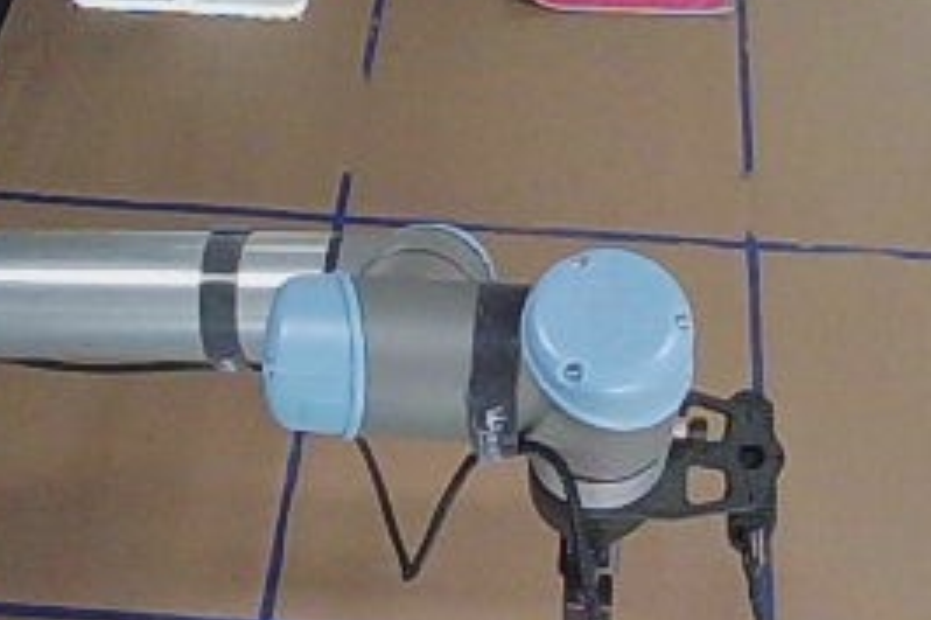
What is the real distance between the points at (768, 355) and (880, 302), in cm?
12.4
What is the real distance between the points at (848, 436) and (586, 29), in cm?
53.3
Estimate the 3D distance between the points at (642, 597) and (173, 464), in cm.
40.9
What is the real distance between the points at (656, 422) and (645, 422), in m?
0.008
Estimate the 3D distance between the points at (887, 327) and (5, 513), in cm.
78.9
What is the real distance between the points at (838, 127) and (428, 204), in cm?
42.6
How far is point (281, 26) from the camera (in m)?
1.399
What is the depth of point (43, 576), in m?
1.046
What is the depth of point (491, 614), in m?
1.027
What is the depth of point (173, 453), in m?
1.104
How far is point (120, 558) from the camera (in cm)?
105.4
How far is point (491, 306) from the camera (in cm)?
58.3
